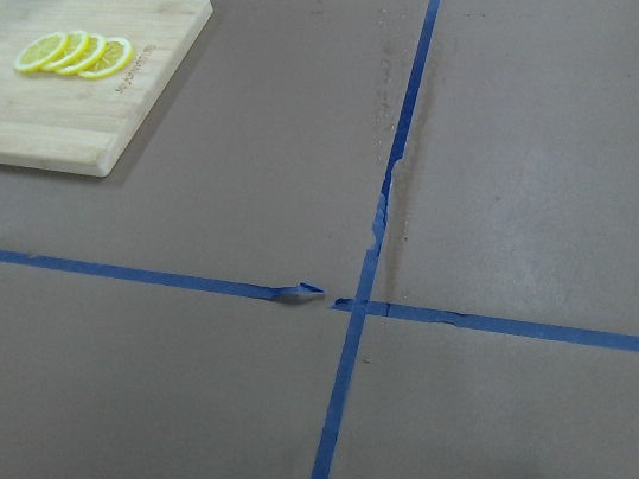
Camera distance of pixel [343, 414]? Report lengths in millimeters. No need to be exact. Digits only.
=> 323
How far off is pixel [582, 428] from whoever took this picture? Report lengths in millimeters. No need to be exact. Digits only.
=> 295
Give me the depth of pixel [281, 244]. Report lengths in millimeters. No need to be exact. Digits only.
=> 402
